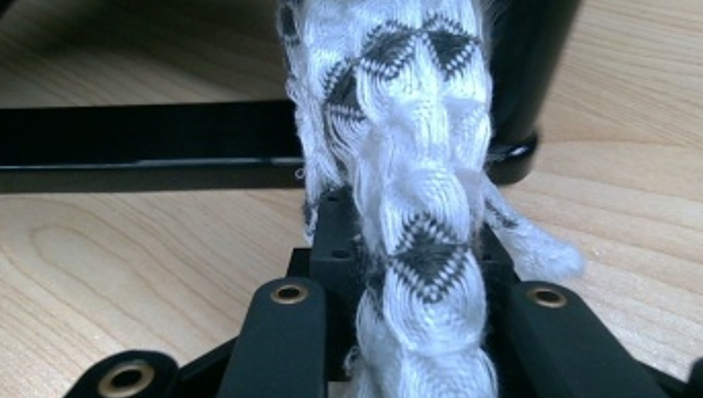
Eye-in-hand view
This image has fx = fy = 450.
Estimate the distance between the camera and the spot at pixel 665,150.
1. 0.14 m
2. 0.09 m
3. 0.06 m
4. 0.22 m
1. 0.14 m
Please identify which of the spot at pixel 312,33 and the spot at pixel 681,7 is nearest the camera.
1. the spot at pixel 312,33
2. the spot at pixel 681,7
1. the spot at pixel 312,33
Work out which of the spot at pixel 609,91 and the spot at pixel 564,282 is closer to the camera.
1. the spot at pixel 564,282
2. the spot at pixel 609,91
1. the spot at pixel 564,282
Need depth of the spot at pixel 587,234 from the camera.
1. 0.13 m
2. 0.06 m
1. 0.13 m
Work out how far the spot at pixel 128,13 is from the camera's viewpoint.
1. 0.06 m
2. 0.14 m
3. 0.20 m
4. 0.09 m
3. 0.20 m
